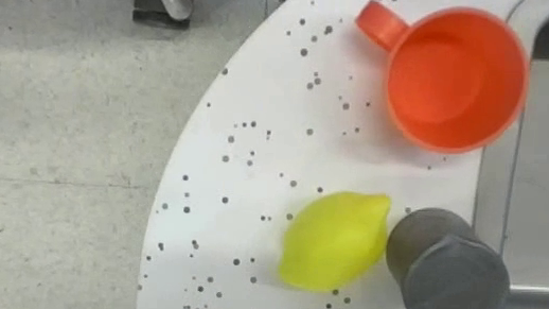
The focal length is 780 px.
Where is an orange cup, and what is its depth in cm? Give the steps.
Pixel: (457, 74)
Opposite edges: (386, 75), (527, 85)
Size in pixels = √((527 − 386)² + (85 − 75)²) = 141 px
Physical size ≈ 6.0 cm
Depth = focal length × physical size / size in pixels = 780 × 6.0 / 141 = 33.2 cm
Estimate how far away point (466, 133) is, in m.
0.343
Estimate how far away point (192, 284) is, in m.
0.390
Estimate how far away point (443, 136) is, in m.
0.343
